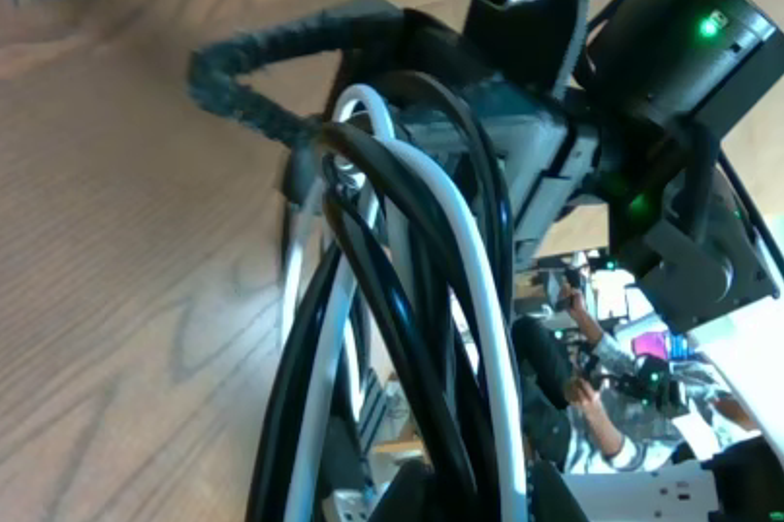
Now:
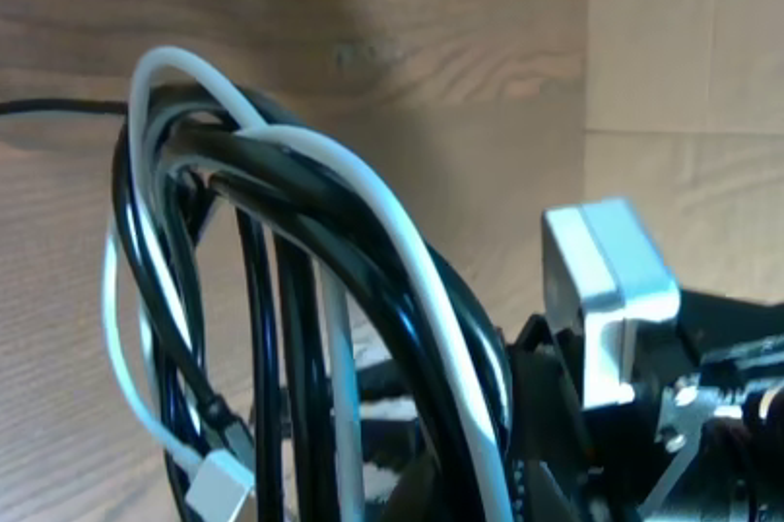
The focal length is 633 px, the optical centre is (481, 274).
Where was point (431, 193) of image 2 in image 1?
[203, 127]
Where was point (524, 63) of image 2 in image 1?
out of view
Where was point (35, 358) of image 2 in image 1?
out of view
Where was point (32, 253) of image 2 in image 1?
out of view
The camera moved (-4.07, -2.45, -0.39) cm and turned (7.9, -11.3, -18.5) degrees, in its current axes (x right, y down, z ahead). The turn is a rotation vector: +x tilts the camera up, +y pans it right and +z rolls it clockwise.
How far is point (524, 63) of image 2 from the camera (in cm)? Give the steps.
Same point in image 1: out of view, so can't triangulate
Depth by eye ≈ 71.5 cm
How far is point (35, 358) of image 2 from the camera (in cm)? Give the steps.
Same point in image 1: out of view, so can't triangulate
Depth by eye ≈ 28.5 cm
